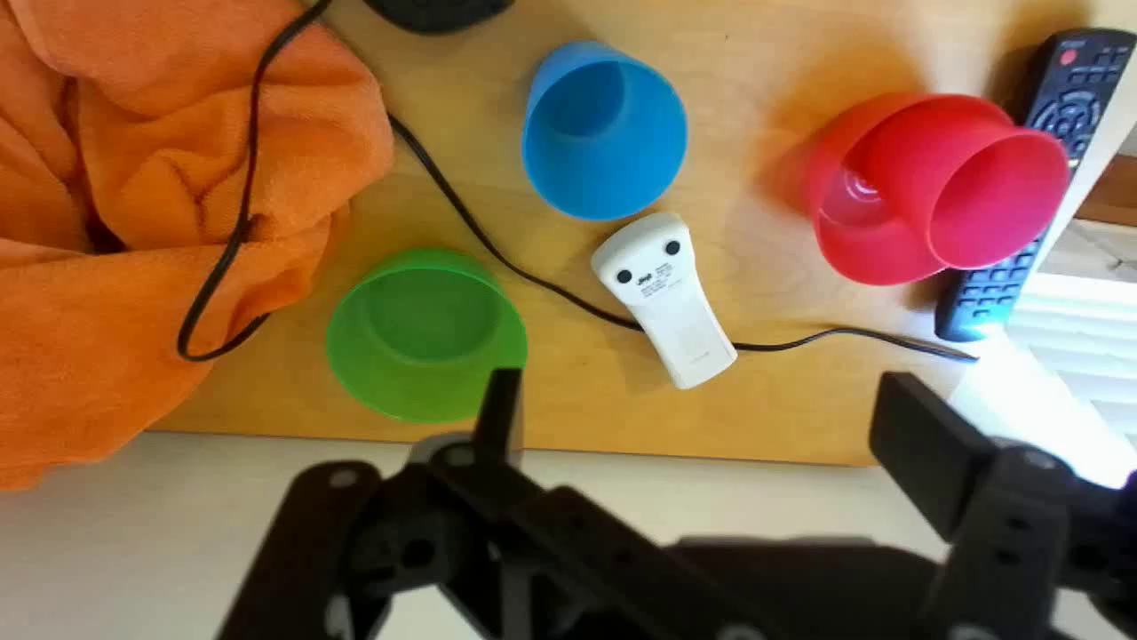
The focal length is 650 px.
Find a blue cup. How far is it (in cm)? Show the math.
Pixel: (606, 118)
Endpoints: (563, 212), (637, 61)
Span in the image = √((637 - 563)² + (212 - 61)²) = 168 px
Actual span ≈ 9.2 cm
Distance = focal length × actual span / span in the image = 650 × 9.2 / 168 = 35.6 cm
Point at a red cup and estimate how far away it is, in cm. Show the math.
Pixel: (949, 145)
Endpoints: (909, 107), (1033, 238)
Span in the image = √((1033 - 909)² + (238 - 107)²) = 180 px
Actual span ≈ 10.1 cm
Distance = focal length × actual span / span in the image = 650 × 10.1 / 180 = 36.5 cm
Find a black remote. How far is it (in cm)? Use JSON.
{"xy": [1084, 54], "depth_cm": 36.8}
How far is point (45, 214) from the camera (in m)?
0.309
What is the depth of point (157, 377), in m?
0.322
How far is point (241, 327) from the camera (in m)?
0.379
